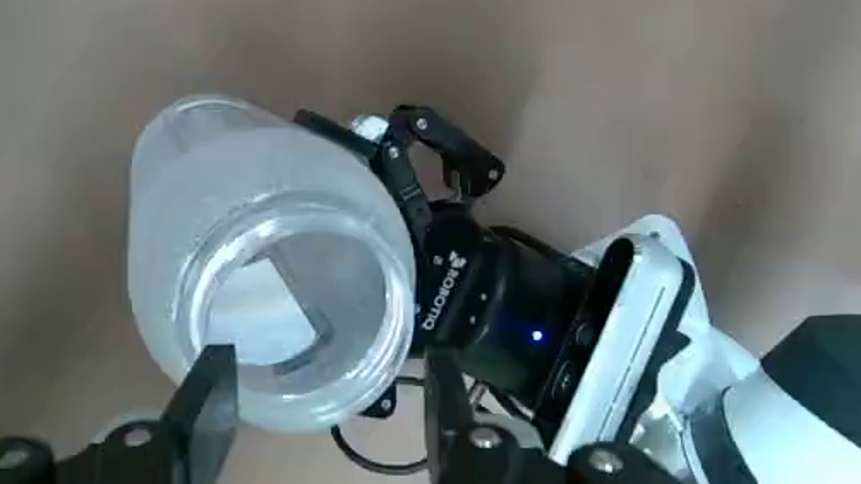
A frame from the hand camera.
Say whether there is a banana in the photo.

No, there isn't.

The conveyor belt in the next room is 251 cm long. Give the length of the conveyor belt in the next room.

251 cm

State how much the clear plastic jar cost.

Can't tell from the photo.

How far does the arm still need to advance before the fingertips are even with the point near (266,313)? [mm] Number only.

29

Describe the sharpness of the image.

The image is somewhat soft and lacks fine detail.

